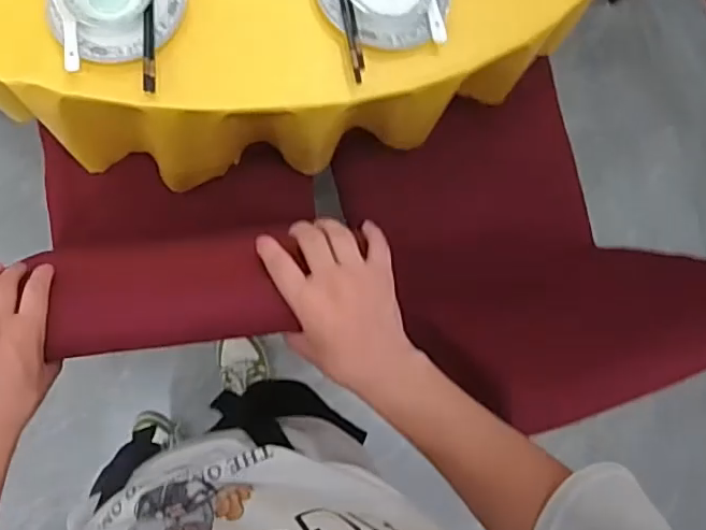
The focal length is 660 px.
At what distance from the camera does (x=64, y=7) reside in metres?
0.69

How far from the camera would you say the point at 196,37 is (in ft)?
2.42

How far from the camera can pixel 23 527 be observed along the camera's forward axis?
1239 millimetres

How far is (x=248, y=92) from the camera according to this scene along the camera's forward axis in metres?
0.75

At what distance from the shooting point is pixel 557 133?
3.700 feet

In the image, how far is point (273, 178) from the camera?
1.03 meters

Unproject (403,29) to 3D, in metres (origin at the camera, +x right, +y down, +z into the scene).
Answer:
(0.072, -0.278, 0.768)

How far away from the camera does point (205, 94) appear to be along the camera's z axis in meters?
0.74

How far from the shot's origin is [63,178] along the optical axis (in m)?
0.99

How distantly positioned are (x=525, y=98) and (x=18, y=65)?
822 millimetres

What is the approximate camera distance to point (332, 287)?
0.53 metres

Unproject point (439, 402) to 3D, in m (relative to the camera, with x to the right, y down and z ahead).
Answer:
(0.069, 0.103, 0.497)

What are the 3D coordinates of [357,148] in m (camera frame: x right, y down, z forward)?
(0.009, -0.181, 1.037)
